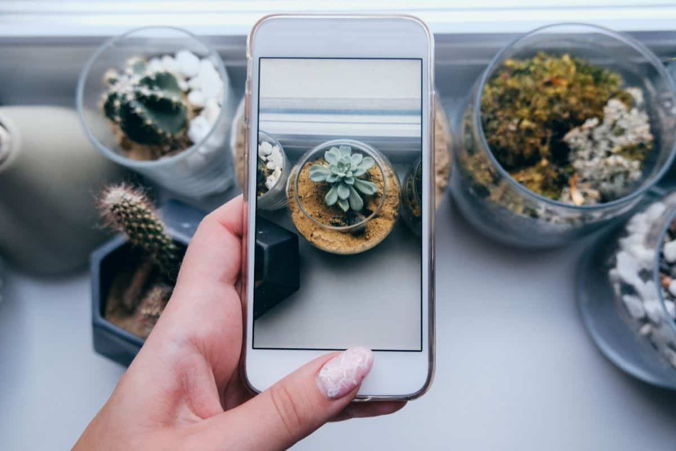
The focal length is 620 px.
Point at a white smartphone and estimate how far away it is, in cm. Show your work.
Location: (339, 199)
Endpoints: (337, 14), (361, 399)
Apparent size = sqrt((361 - 337)^2 + (399 - 14)^2) = 386 px
Real size ≈ 14.0 cm
Depth = focal length * real size / apparent size = 620 * 14.0 / 386 = 22.5 cm
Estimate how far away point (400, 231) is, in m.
0.225
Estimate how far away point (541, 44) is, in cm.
25.0
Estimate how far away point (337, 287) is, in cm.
22.6
